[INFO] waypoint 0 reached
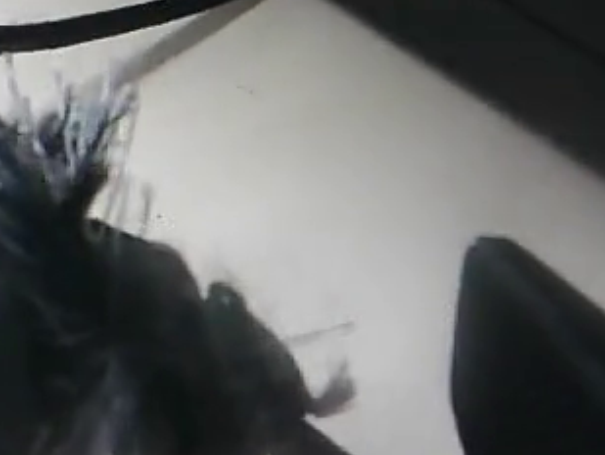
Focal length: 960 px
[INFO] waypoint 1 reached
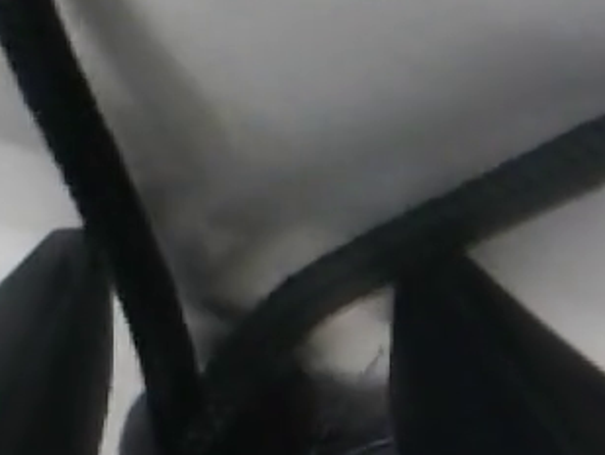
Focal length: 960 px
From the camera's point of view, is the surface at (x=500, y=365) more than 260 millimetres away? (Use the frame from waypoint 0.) no
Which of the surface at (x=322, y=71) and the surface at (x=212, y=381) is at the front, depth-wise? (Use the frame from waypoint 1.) the surface at (x=322, y=71)
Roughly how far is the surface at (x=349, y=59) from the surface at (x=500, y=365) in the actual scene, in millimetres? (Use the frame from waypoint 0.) 193 millimetres
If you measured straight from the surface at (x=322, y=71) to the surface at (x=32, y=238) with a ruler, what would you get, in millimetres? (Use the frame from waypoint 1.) 47 millimetres
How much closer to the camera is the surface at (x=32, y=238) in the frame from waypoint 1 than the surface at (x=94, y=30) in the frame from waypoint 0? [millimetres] 151 millimetres
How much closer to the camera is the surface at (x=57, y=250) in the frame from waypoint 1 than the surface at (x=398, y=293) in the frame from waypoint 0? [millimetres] 157 millimetres
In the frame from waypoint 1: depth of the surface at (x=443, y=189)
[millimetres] 110 millimetres
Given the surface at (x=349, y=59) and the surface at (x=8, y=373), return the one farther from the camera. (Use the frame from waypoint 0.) the surface at (x=349, y=59)
